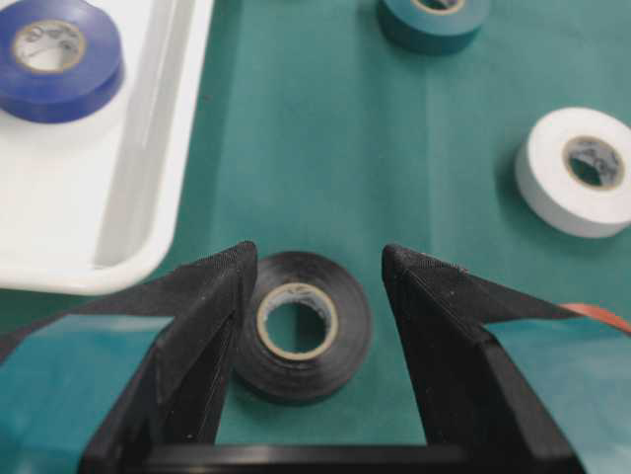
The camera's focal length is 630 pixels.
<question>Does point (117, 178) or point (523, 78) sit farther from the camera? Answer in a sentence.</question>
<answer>Point (523, 78) is further.</answer>
